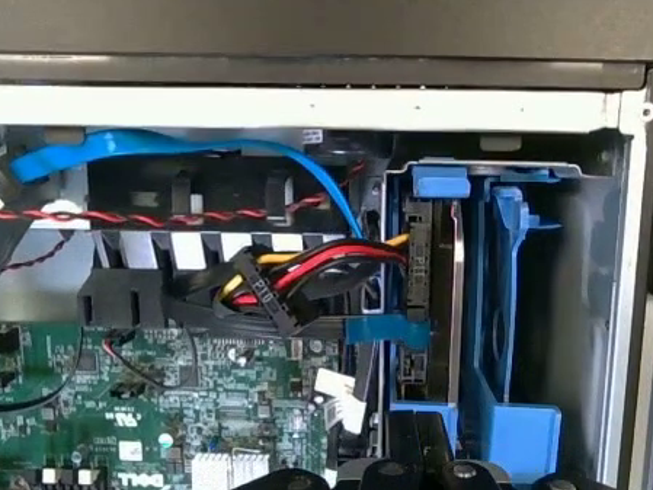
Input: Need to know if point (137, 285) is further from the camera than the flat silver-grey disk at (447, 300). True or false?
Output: True
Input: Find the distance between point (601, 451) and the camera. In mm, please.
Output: Around 167 mm.
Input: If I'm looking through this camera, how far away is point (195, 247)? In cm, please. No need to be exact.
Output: About 24 cm.
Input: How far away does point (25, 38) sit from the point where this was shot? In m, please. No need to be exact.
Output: Its depth is about 0.16 m.
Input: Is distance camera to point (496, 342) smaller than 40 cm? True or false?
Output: True
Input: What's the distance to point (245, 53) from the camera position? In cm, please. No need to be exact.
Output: That's 16 cm.
